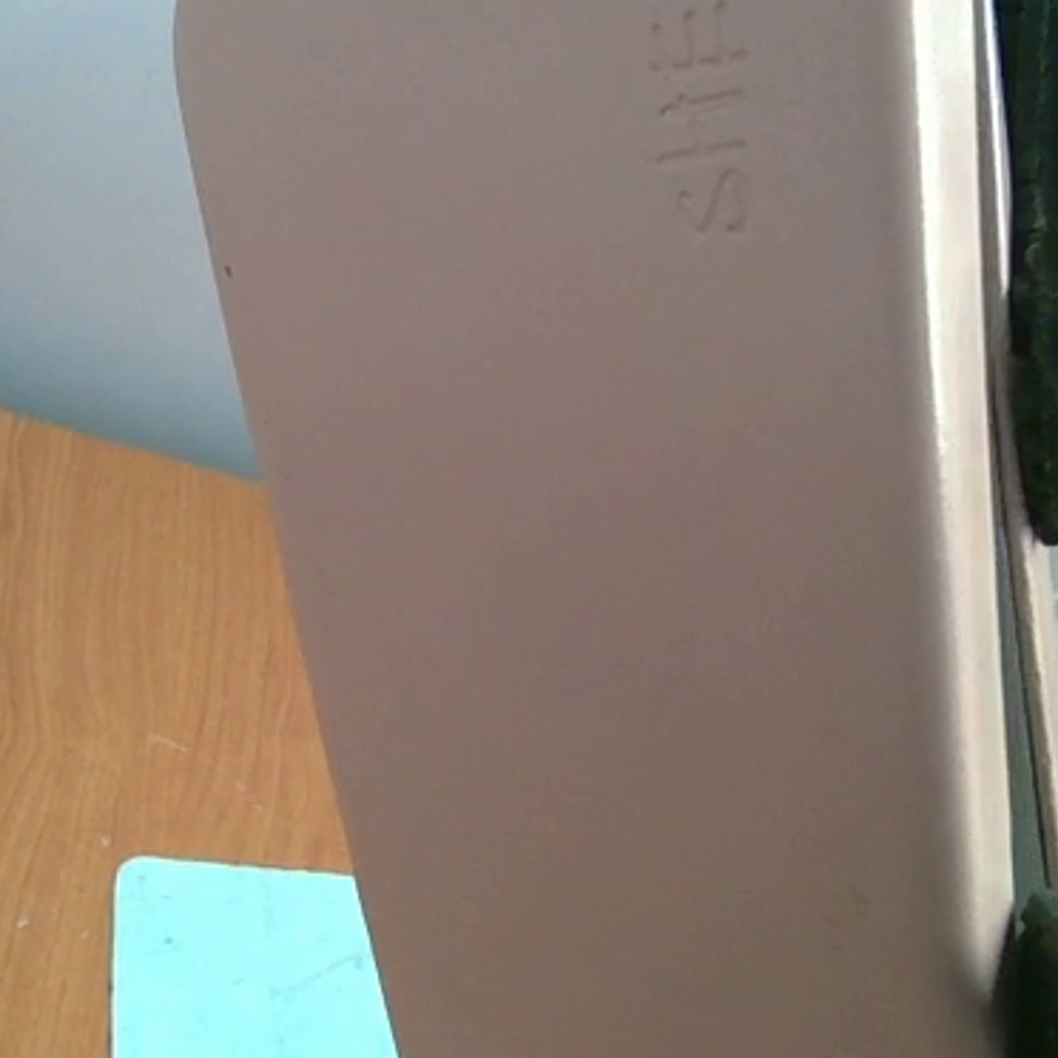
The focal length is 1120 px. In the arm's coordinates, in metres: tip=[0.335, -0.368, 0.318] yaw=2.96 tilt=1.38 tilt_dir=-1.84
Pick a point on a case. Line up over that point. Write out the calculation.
Case: at (638, 590)
Where the gripper would land: below the image
Error right in the image ≈ 0.001 m
Error up in the image ≈ 0.017 m
Image right, in the arm's axes = (cos(yaw), sin(yaw)) = (cos(2.96), sin(2.96)) = (-0.984, 0.181)
Image up, in the arm's axes = (-sin(yaw), cos(yaw)) = (-0.181, -0.984)
Move = error right × image right + error up × image up = 0.001 × (-0.984, 0.181) + 0.017 × (-0.181, -0.984) = (-0.004, -0.017) m
Target = tip + move = (0.335, -0.368) + (-0.004, -0.017) = (0.331, -0.385) m
Length of the move = √((-0.004)² + (-0.017)²) = 0.017 m
Lined up to begin with (within 0.02 m)? 0.017 < 0.02, so yes
